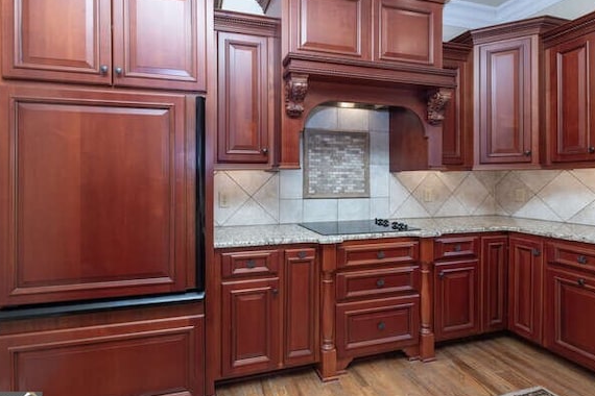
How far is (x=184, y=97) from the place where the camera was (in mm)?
1835

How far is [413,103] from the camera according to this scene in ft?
8.51

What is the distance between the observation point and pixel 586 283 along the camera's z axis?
2.22 metres

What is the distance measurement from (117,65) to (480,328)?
2917 millimetres

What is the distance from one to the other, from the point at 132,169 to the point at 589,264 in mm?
2673

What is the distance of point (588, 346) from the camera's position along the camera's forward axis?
2.23 metres

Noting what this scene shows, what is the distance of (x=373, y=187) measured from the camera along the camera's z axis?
3.05 m

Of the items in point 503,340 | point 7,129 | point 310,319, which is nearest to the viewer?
point 7,129

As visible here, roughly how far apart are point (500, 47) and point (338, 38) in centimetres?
137

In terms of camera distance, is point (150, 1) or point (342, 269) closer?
point (150, 1)

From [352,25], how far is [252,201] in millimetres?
1398

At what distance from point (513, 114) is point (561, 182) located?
73cm

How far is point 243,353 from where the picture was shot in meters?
2.19

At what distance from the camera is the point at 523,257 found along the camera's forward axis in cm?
263

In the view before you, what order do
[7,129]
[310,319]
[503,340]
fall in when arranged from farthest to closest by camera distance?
[503,340] > [310,319] > [7,129]

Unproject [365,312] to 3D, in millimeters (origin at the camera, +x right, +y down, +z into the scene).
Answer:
(445, 741, 2375)

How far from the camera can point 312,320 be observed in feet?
7.54

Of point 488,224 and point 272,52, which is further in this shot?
point 488,224

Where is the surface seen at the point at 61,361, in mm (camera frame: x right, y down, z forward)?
(-1077, 745, 1725)

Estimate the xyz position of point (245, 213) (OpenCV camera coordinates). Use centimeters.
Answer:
(-38, 11, 274)

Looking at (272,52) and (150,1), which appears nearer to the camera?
(150,1)

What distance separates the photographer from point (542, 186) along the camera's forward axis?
303 centimetres

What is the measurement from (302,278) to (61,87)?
1596 mm
